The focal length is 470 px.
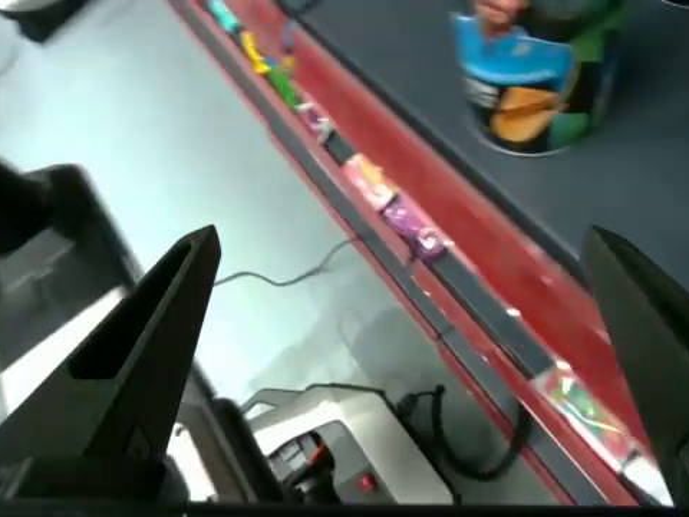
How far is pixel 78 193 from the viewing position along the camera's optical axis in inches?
19.94

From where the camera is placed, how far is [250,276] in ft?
4.718

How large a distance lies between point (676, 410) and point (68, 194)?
55.7cm

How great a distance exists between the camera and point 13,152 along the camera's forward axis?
2258 mm

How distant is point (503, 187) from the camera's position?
218 millimetres

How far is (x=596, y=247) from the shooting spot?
4.47 inches

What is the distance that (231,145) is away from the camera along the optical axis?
1.641 metres

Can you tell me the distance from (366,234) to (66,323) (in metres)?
0.828

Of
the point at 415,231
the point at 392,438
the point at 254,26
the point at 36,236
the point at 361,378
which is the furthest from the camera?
the point at 361,378

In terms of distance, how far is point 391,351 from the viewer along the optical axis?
3.835ft

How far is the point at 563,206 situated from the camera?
20.4 centimetres

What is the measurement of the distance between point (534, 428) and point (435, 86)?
2.673ft

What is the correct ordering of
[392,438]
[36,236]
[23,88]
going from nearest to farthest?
[36,236] < [392,438] < [23,88]

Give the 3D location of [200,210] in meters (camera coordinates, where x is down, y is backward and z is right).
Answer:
(-0.163, -1.610, -0.492)

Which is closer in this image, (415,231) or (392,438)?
(415,231)

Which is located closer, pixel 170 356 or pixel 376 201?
pixel 170 356

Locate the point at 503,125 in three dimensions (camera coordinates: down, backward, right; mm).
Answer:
(-59, -206, 70)

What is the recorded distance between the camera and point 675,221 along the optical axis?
0.187 m

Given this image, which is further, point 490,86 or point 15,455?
point 490,86

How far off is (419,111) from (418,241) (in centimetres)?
42.4

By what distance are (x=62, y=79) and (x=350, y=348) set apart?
6.668 feet

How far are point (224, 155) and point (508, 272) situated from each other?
60.92 inches

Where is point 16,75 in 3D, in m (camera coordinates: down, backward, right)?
(-0.949, -2.468, -1.699)
